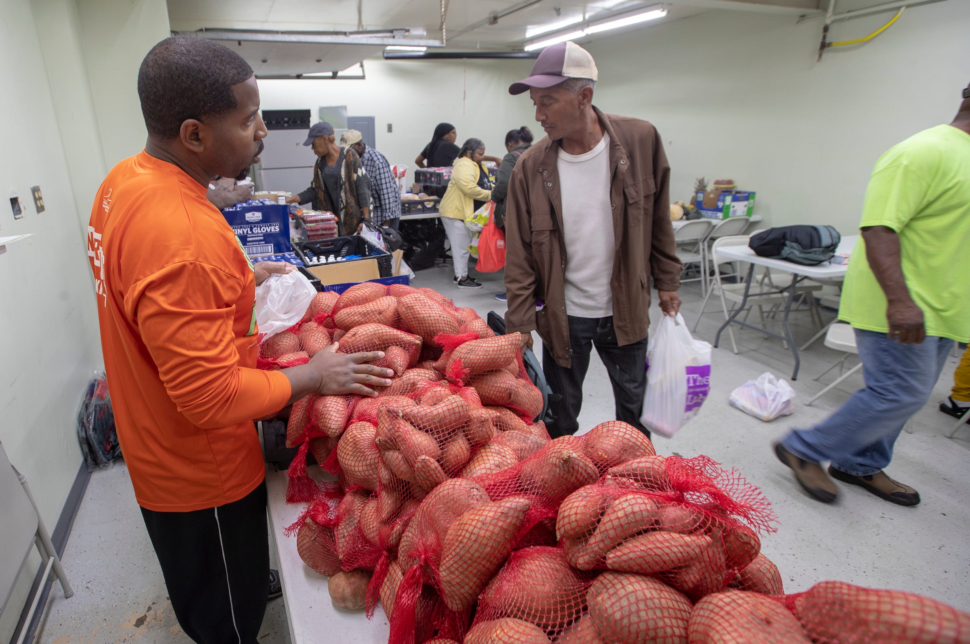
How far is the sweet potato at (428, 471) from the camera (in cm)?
100.0
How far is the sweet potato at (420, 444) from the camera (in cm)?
103.7
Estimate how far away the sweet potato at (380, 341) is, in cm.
147.6
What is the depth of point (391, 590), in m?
0.966
